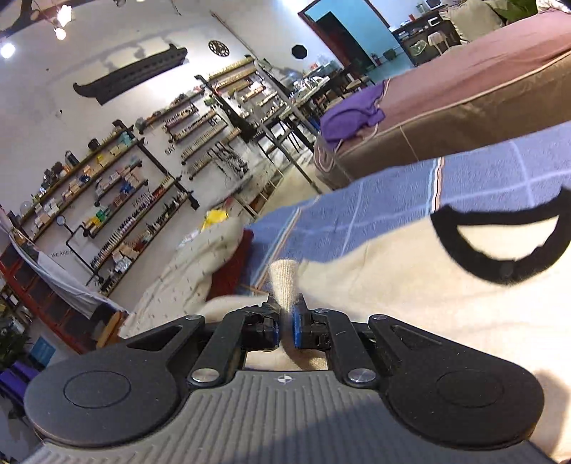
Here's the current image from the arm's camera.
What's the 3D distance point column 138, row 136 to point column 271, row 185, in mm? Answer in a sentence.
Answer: distance from point column 138, row 136 to point column 271, row 185 is roughly 1893 millimeters
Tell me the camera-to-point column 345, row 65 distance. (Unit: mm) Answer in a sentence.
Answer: The distance between the lens and point column 345, row 65 is 4262 millimeters.
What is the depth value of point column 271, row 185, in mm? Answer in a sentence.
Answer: Relative to the camera, point column 271, row 185 sits at a depth of 3621 millimeters.
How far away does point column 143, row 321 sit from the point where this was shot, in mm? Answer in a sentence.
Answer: The distance from the camera to point column 143, row 321 is 408 millimeters.
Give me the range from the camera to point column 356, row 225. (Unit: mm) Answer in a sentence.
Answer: In this image, the depth of point column 356, row 225 is roughly 454 millimeters.
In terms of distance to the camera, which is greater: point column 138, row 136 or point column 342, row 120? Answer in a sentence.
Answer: From the camera's viewpoint, the farther of point column 138, row 136 and point column 342, row 120 is point column 138, row 136.
